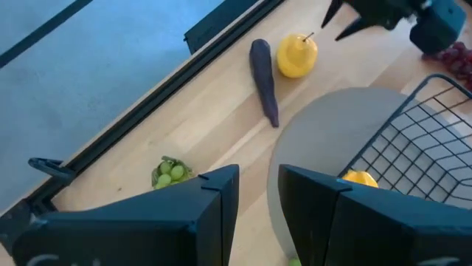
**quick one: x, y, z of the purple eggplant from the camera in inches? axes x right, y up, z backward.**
(1.6, 5.8, -17.0)

